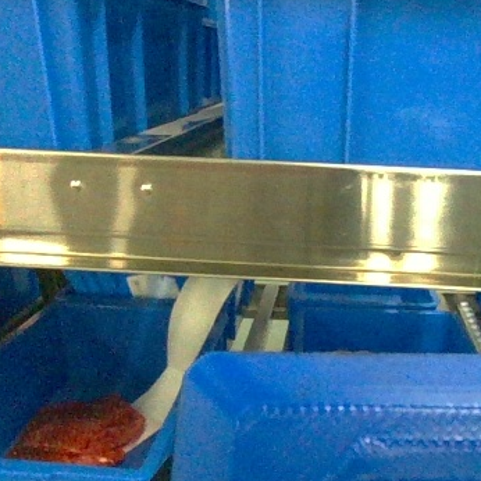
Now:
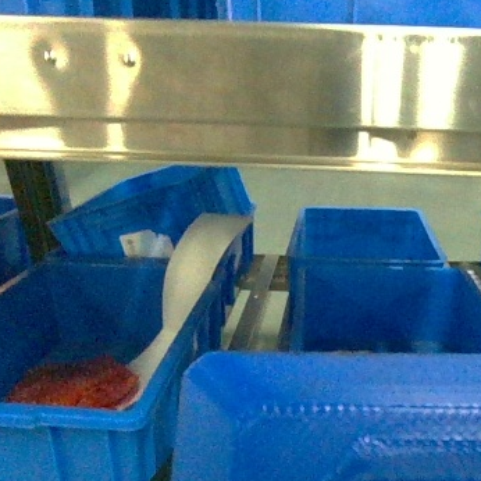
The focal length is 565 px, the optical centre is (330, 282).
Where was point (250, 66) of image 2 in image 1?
[253, 197]
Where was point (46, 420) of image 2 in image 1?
[61, 478]
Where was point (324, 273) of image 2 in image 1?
[322, 316]
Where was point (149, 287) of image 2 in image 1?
[154, 326]
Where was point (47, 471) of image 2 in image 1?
out of view
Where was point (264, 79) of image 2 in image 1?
[265, 208]
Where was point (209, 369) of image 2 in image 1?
on the gripper
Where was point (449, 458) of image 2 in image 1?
on the gripper
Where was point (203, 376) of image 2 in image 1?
on the gripper
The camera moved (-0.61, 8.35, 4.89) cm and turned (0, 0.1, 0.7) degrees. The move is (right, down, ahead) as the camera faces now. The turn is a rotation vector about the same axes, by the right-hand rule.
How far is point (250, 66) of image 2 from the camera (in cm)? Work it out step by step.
Same point in image 1: (253, 197)
Lens distortion: small
With the camera's turn undone = (253, 197) rotated by (0, -0.1, -0.7) degrees = (251, 198)
Shift in y = 198 − 66 = 132 px
Pixels from centre = 198 − 282 = -84 px
Depth = (focal length × move down − pixels from centre × move ahead) ÷ shift = (565 × 8.35 − (-84) × 4.89) ÷ 132 = (4717.75 − (-410.76)) ÷ 132 = 5128.51 ÷ 132 = 38.9 cm
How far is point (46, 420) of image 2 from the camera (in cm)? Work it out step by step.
Same point in image 1: (61, 478)
Lens distortion: small
With the camera's turn undone = (61, 478) rotated by (0, -0.1, -0.7) degrees = (62, 481)
Shift in y = 481 − 420 = 61 px
Pixels from centre = 481 − 282 = 199 px
Depth = (focal length × move down − pixels from centre × move ahead) ÷ shift = (565 × 8.35 − 199 × 4.89) ÷ 61 = (4717.75 − 973.11) ÷ 61 = 3744.64 ÷ 61 = 61.4 cm
